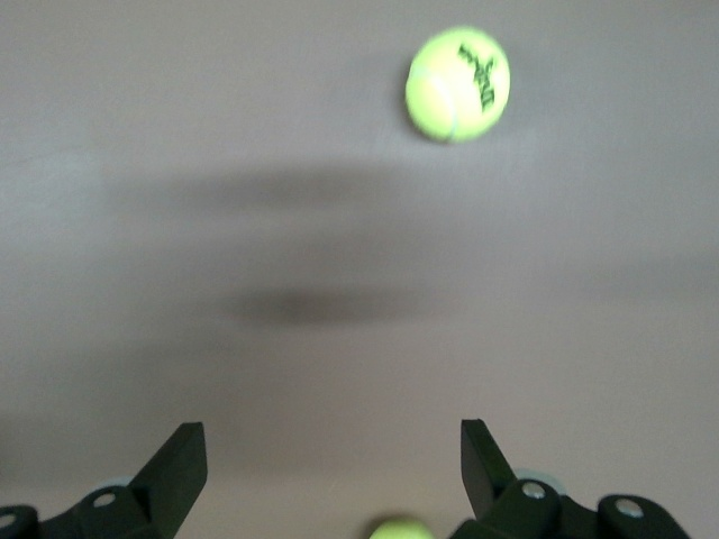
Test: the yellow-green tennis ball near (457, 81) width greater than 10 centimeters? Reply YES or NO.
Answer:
NO
